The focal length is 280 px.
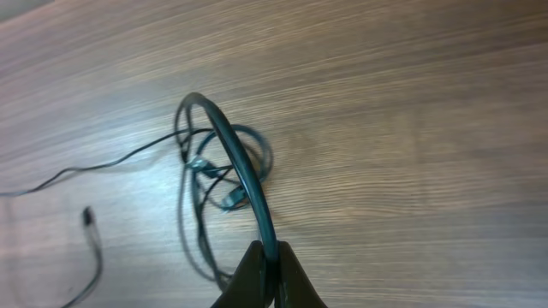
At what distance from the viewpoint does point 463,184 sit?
0.26 meters

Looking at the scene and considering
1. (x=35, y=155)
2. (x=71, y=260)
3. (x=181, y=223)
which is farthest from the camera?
(x=35, y=155)

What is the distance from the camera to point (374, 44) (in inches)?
11.54

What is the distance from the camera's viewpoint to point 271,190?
0.30 meters

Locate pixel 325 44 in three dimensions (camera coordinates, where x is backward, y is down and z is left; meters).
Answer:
(-0.307, -0.121, -0.061)

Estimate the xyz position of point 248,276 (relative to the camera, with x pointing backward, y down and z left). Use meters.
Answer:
(-0.067, 0.030, 0.005)

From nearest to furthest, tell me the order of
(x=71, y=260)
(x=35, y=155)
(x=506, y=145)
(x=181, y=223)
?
(x=506, y=145) < (x=181, y=223) < (x=71, y=260) < (x=35, y=155)

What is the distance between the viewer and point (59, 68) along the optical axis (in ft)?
1.35

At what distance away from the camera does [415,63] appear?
28.0 centimetres

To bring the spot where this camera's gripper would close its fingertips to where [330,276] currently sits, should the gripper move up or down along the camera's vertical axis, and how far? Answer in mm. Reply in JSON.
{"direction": "down", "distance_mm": 88}

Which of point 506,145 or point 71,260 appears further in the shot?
point 71,260

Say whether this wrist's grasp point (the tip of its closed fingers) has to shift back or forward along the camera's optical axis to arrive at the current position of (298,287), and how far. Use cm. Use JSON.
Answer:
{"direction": "back", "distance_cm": 3.3}

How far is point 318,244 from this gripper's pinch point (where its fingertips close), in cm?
20.2

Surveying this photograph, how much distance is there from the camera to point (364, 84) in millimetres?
291

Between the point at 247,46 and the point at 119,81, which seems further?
the point at 119,81

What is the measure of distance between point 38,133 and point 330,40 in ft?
1.42

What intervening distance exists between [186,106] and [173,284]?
21.2 cm

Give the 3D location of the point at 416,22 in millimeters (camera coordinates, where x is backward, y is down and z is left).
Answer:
(-285, -135, -150)

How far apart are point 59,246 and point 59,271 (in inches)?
1.26

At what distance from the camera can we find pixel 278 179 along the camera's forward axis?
30.2 centimetres

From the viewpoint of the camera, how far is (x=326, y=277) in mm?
276

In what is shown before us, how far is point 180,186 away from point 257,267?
0.924 feet

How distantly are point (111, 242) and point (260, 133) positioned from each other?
236 mm

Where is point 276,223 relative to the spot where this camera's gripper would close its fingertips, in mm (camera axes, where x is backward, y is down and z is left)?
(-202, 40, -5)

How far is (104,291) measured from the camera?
34.3cm

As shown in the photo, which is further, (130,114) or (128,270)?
(130,114)
